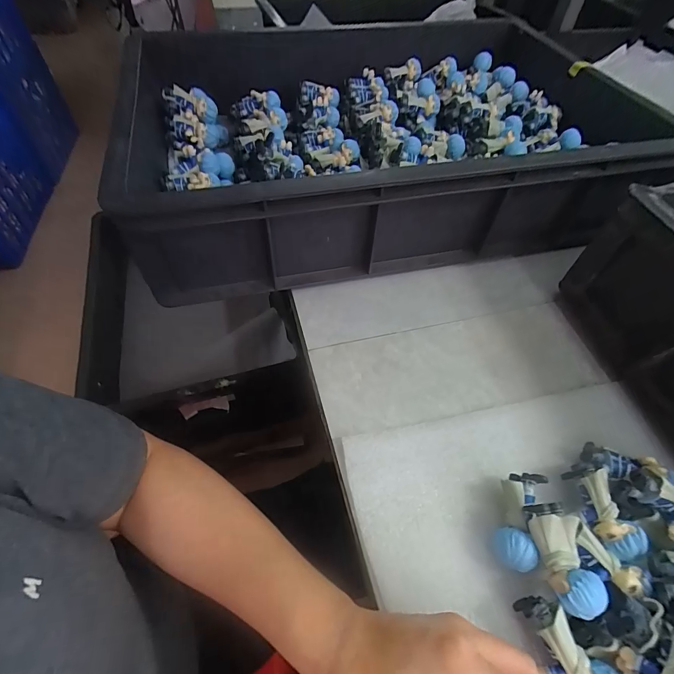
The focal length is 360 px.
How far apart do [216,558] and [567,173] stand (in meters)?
0.448

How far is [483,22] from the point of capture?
0.630 m

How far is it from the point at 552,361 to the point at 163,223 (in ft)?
1.214

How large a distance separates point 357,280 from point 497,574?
292mm

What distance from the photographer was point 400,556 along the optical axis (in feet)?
0.794

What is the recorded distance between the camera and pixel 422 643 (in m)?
0.172

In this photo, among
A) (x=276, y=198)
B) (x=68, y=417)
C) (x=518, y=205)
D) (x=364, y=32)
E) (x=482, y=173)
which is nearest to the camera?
(x=68, y=417)

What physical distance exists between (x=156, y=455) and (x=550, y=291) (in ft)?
1.418

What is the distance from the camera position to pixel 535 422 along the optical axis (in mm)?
309

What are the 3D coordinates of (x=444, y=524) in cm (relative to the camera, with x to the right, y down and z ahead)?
(7.9, 13.7, 25.7)

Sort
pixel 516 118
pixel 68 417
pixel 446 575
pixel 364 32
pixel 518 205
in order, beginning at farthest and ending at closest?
pixel 364 32 → pixel 516 118 → pixel 518 205 → pixel 446 575 → pixel 68 417

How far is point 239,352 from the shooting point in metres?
0.828

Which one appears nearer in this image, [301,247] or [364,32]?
[301,247]

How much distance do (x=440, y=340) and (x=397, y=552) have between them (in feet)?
0.659

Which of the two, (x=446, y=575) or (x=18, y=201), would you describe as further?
(x=18, y=201)

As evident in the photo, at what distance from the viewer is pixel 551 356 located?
0.358 m

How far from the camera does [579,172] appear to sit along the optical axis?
0.364 metres

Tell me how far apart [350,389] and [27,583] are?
23.7 centimetres

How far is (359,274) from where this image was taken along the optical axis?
404 millimetres

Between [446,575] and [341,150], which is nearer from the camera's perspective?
[446,575]

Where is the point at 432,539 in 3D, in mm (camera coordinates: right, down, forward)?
(68, 144, 250)

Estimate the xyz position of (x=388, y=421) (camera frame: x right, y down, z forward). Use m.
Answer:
(0.044, 0.073, 0.307)

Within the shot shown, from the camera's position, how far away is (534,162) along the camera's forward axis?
34.2cm
